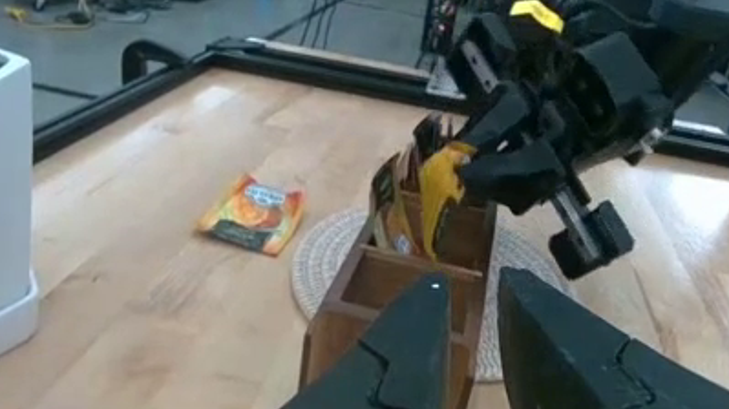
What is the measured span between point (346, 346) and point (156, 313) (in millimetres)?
140

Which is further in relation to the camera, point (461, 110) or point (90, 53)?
point (90, 53)

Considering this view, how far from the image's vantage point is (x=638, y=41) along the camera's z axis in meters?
0.36

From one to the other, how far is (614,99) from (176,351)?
28.0 centimetres

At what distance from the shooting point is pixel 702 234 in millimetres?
515

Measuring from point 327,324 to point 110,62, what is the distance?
2934mm

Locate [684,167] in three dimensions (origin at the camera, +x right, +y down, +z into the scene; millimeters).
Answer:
(371, -43, 653)

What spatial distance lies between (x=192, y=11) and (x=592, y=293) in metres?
3.81

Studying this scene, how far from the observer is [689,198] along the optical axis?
579 mm

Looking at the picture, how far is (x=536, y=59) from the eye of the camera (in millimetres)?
370

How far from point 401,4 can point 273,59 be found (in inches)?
131.78

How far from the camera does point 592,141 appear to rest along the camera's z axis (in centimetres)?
34.8

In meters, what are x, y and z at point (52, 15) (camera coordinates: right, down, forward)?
(-1.746, -1.067, 3.422)

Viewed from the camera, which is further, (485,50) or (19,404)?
(485,50)

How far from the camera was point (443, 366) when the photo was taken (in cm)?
7.7

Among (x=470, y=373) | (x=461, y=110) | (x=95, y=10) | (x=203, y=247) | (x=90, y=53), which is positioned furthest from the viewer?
(x=95, y=10)

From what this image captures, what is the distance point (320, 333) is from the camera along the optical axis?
0.27m

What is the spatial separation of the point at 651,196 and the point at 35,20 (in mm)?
3584

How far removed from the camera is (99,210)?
0.44 m

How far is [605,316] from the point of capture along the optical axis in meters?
0.40

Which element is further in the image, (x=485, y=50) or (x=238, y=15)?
(x=238, y=15)

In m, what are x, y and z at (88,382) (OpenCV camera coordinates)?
(-0.136, 0.088, 0.308)

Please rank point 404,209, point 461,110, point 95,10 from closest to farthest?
point 404,209 → point 461,110 → point 95,10
